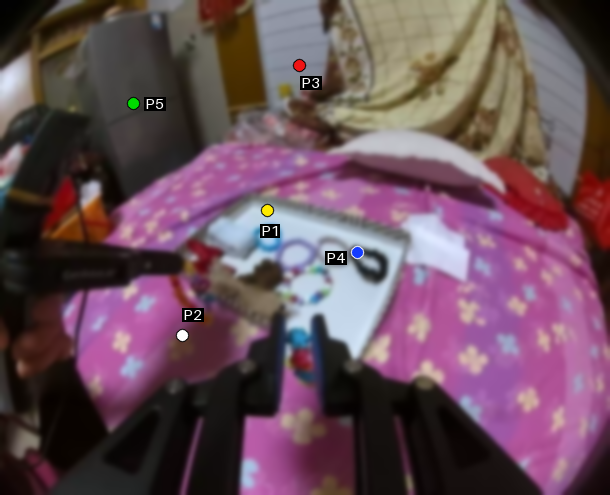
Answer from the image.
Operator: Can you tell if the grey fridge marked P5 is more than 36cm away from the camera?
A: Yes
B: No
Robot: A
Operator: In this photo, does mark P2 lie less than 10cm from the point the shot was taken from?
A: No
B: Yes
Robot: A
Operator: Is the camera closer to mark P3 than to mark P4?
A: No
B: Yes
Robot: A
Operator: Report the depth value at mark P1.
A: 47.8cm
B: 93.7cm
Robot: A
